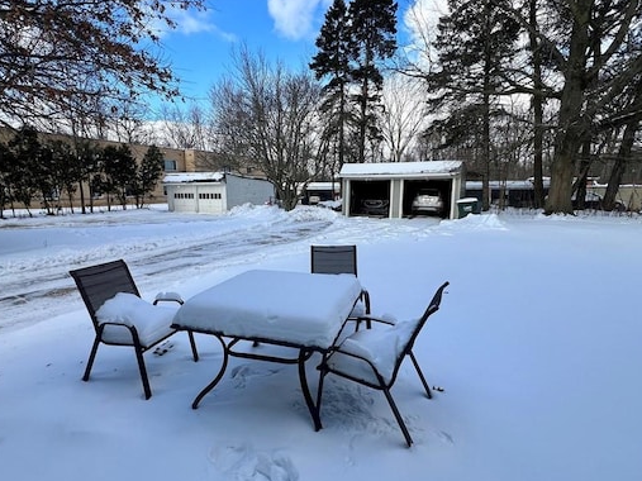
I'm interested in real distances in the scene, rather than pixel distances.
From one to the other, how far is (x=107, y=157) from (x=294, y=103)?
49.6 ft

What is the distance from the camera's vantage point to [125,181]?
86.9 feet

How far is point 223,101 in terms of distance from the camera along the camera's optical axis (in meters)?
19.5

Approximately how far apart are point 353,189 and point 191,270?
14.0 m

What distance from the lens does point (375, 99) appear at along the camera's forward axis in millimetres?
24505

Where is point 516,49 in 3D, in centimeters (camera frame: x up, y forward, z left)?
(770, 1475, -786)

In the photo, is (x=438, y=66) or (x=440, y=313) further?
(x=438, y=66)

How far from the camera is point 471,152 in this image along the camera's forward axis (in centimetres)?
2126

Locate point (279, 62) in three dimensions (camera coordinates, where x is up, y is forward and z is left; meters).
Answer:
(9.32, 18.61, 2.21)

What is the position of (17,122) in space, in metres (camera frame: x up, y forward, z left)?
(2.71, 7.88, 6.96)

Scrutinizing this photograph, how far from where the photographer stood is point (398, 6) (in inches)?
902

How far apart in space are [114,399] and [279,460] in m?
1.28

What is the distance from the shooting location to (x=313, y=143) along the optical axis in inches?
824

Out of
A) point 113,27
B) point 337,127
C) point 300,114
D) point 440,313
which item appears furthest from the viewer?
point 337,127

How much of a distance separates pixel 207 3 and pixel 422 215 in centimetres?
1440

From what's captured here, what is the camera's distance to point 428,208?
60.5ft

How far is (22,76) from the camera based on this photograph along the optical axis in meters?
6.17

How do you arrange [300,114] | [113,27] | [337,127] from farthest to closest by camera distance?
1. [337,127]
2. [300,114]
3. [113,27]

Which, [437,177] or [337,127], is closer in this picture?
[437,177]

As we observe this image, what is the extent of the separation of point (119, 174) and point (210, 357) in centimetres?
2751

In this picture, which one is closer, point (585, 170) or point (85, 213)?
point (585, 170)

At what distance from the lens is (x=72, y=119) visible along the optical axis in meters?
7.34

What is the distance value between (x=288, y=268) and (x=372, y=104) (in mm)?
21160
